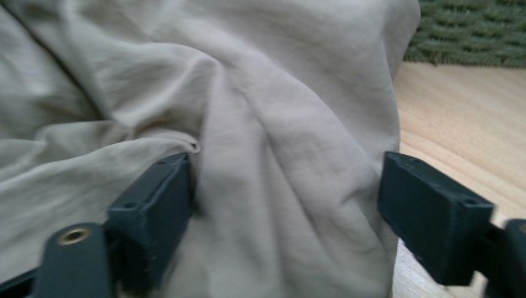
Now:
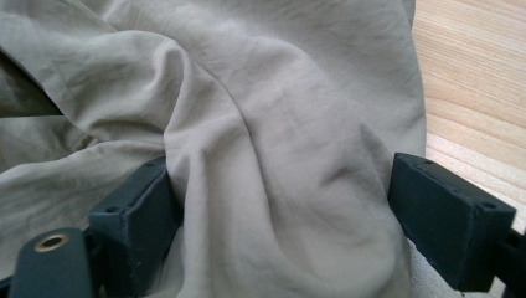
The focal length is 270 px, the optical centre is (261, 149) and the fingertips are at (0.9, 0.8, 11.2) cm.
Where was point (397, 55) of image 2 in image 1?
[386, 103]
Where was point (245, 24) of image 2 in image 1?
[269, 56]
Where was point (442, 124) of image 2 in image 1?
[413, 153]
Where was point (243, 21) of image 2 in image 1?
[268, 54]
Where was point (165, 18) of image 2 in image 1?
[202, 39]
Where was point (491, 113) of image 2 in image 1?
[449, 147]
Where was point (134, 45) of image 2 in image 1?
[175, 51]
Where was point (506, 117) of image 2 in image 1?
[459, 151]
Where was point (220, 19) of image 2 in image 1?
[249, 48]
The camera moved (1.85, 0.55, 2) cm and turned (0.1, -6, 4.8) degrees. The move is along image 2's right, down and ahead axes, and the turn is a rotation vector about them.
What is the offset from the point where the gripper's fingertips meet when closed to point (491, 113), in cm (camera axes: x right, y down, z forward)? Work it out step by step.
Same point in image 1: (449, 147)
Lens distortion: small
Without the rotation = (449, 147) rotated by (-0.1, 6, -4.8) degrees = (494, 129)
Parallax in y = 129 - 113 = 16 px
Pixels from centre = 129 - 149 = -20 px
Depth = (focal length * move down - pixels from centre * move ahead) / parallax = (270 * 0.55 - (-20) * 2) / 16 = (148.5 - (-40)) / 16 = 188.5 / 16 = 11.8 cm
Right of the camera: about 10.2 cm
Down from the camera: about -1.6 cm
Offset = (right, down, depth) - fingertips = (10.2, -1.6, 11.8) - (0.9, 0.8, 11.2) = (9.3, -2.4, 0.6) cm
Would the fingertips close on that exact spot? no
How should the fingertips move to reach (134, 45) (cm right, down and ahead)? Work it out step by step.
Same point in image 1: (175, 51)
Lens distortion: small
Without the rotation = (175, 51) rotated by (-0.1, 6, -4.8) degrees = (198, 60)
Parallax in x = 198 - 134 = 64 px
Pixels from centre = 198 - 261 = -63 px
Depth = (focal length * move right - pixels from centre * move ahead) / parallax = (270 * 1.85 - (-63) * 2) / 64 = (499.5 - (-126)) / 64 = 625.5 / 64 = 9.8 cm
Right of the camera = (x - centre x) * depth / focal length = (134 - 261) * 9.8 / 270 = -4.6 cm
Down from the camera = (y - centre y) * depth / focal length = (45 - 149) * 9.8 / 270 = -3.8 cm
Offset = (right, down, depth) - fingertips = (-4.6, -3.8, 9.8) - (0.9, 0.8, 11.2) = (-5.5, -4.6, -1.4) cm
Would the fingertips close on that exact spot? no
